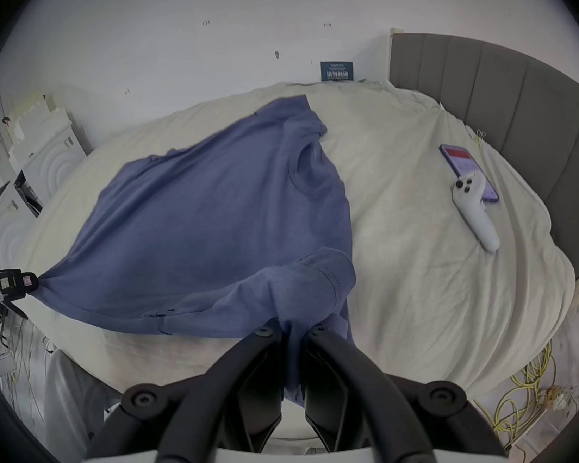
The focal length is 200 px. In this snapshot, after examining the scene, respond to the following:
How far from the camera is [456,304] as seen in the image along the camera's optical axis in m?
0.160

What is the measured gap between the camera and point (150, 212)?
1.022 ft

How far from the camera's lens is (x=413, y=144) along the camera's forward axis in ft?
1.080

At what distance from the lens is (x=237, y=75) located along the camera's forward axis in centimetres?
84.4

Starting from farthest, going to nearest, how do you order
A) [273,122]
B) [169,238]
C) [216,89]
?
[216,89], [273,122], [169,238]

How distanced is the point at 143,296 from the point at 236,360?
0.226 metres

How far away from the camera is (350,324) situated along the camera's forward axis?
0.172m

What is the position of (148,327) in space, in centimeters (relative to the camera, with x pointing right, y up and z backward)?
(-16.1, -10.8, -17.3)

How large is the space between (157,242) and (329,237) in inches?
9.91

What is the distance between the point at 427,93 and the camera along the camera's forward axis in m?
0.484

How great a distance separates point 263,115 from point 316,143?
0.179m

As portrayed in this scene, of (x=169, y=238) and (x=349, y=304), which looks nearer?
(x=349, y=304)

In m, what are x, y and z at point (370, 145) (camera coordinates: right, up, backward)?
(0.154, 0.164, -0.340)

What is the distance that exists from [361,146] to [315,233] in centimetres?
22.0

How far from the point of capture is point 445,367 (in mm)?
126

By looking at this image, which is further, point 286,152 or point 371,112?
point 371,112

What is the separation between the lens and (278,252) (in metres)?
0.228

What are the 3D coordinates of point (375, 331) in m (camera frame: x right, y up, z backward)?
(0.082, -0.096, -0.165)

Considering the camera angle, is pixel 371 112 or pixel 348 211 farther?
pixel 371 112

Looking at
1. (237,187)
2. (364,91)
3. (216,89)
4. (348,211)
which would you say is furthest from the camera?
(216,89)

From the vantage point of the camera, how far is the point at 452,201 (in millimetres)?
244

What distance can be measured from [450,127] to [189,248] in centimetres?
62.7

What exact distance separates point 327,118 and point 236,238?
37.7cm
